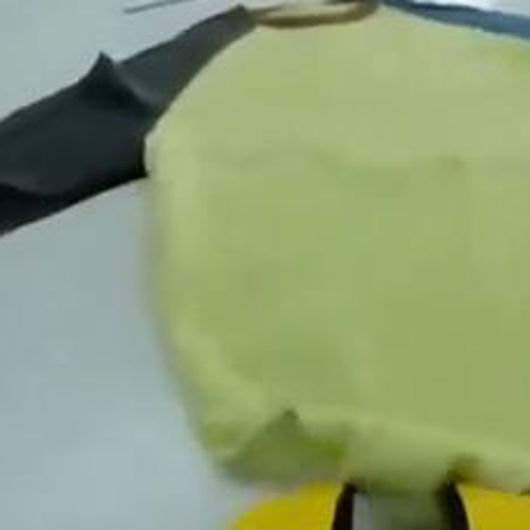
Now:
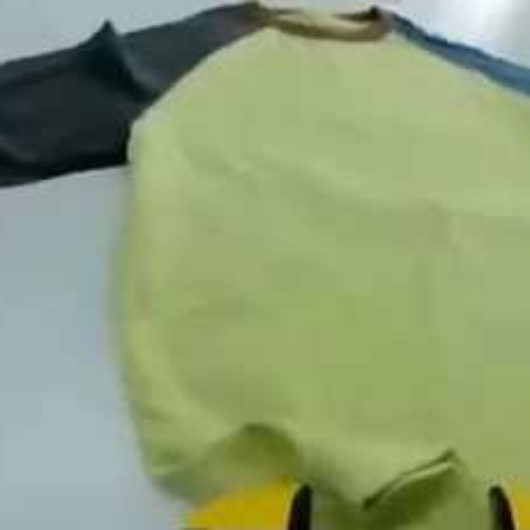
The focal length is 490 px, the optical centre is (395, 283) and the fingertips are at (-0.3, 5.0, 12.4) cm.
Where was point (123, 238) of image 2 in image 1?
[153, 244]
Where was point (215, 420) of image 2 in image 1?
[268, 399]
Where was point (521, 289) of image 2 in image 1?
out of view
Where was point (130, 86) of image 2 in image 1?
[136, 106]
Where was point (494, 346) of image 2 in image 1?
out of view
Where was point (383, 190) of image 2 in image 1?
[401, 151]
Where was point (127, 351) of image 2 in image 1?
[174, 346]
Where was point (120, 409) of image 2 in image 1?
[173, 401]
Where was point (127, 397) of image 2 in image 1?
[179, 389]
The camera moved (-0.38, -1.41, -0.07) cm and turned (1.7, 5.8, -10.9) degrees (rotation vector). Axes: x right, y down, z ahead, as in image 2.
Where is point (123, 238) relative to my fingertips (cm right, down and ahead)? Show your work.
Same point in image 1: (153, 244)
Lens distortion: too large to triangulate
Depth ≈ 18.6 cm
Right of the camera ≈ -11.6 cm
Down from the camera ≈ -1.9 cm
Offset = (right, down, depth) - fingertips = (-11.6, -1.9, 18.6) - (-0.3, 5.0, 12.4) = (-11.3, -6.9, 6.2) cm
If I closed now, would that point be between the fingertips? no
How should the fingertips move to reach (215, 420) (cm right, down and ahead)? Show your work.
Same point in image 1: (268, 399)
Lens distortion: too large to triangulate
Depth ≈ 15.3 cm
Right of the camera ≈ -6.1 cm
Down from the camera ≈ 4.6 cm
Offset = (right, down, depth) - fingertips = (-6.1, 4.6, 15.3) - (-0.3, 5.0, 12.4) = (-5.8, -0.4, 2.9) cm
If I closed now, would that point be between the fingertips? no
